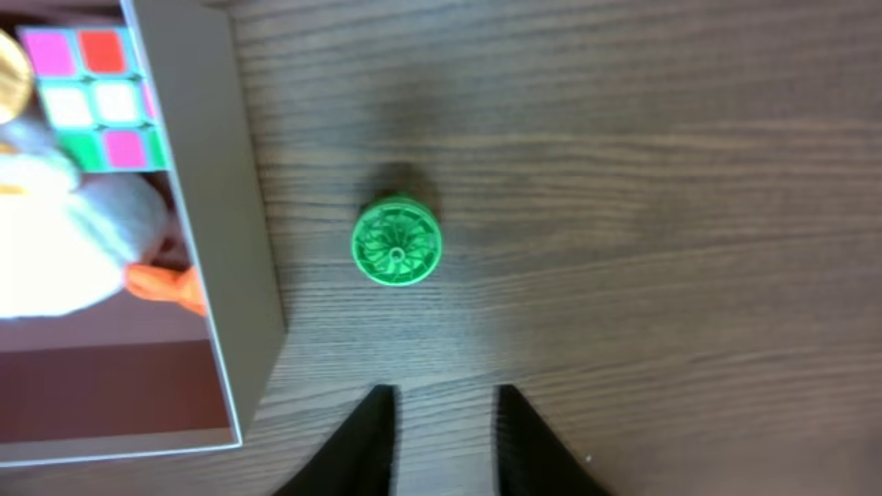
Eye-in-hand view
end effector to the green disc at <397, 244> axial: 6 inches
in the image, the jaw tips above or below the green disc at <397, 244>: below
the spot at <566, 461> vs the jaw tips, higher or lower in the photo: lower
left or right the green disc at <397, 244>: left
